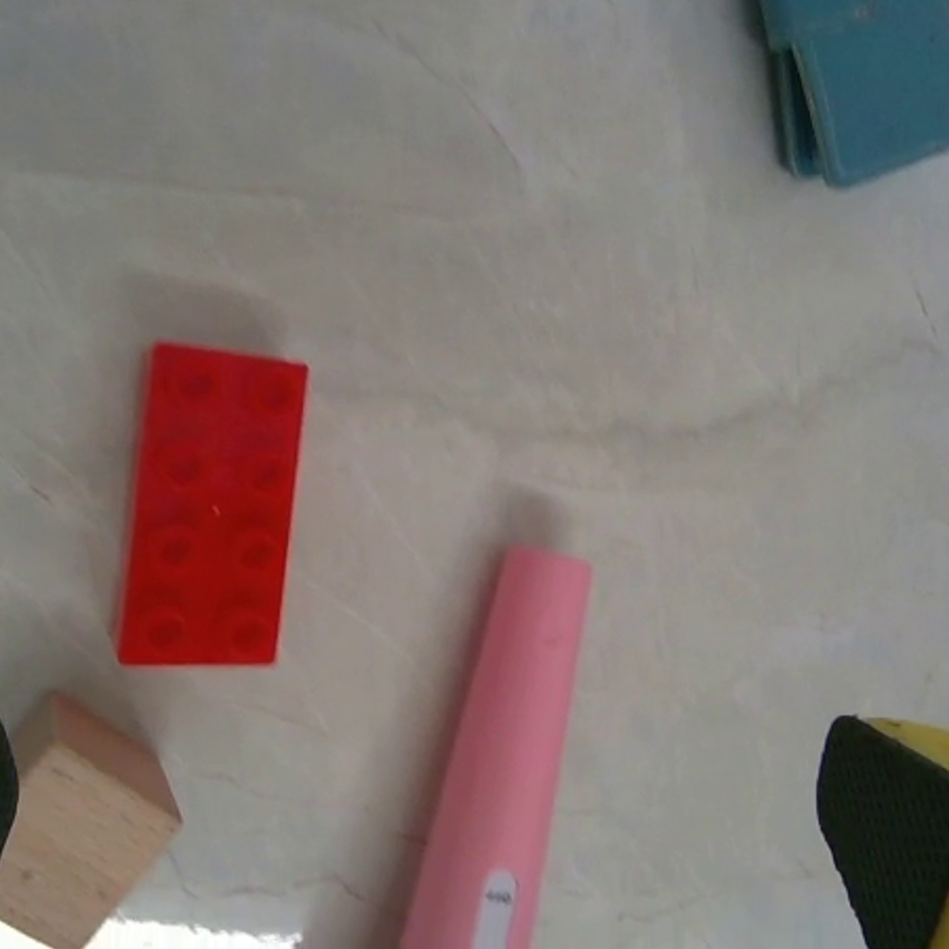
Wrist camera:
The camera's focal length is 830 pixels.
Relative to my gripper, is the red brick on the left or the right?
left

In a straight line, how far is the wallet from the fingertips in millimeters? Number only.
237

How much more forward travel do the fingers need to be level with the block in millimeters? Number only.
34

